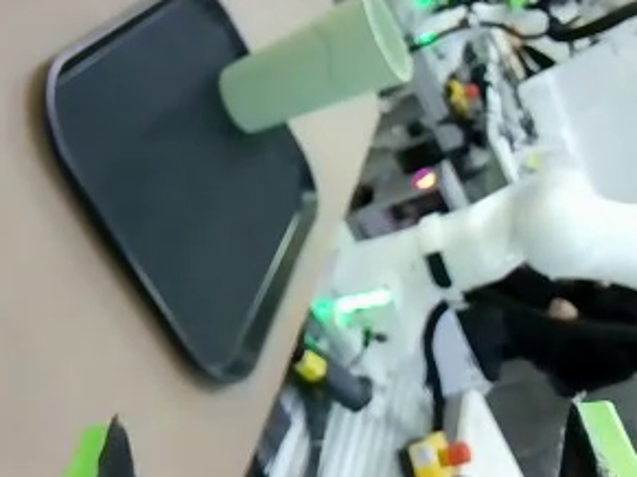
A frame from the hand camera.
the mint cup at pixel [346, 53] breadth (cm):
7
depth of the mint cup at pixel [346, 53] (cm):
66
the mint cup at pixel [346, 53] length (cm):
17
